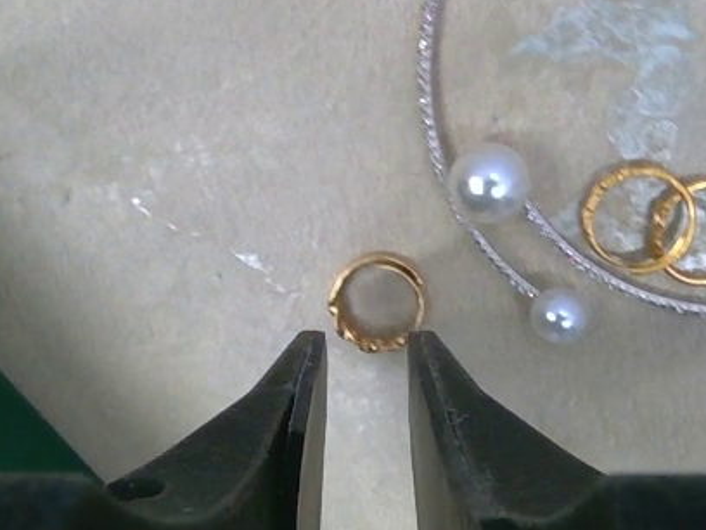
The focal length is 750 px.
### depth from camera for the surface at (111, 451)
Answer in millimeters. Roughly is fine. Reply in plain English.
The surface at (111, 451) sits 187 mm from the camera.

### Which sits closer to the camera, the surface at (592, 129) or the surface at (186, 297), in this frame? Reply in plain English.
Of the surface at (592, 129) and the surface at (186, 297), nearest the camera position is the surface at (592, 129).

### What's the camera's distance to the surface at (680, 416)? Answer in millimeters. Roughly is fine. Reply in plain English.
The distance between the lens and the surface at (680, 416) is 158 mm.

### How far would I have to move to get from the surface at (680, 416) to the surface at (381, 449) in a straight line? Answer in millimeters. Roughly is fine. Reply in plain English.
As the crow flies, the surface at (680, 416) to the surface at (381, 449) is 66 mm.

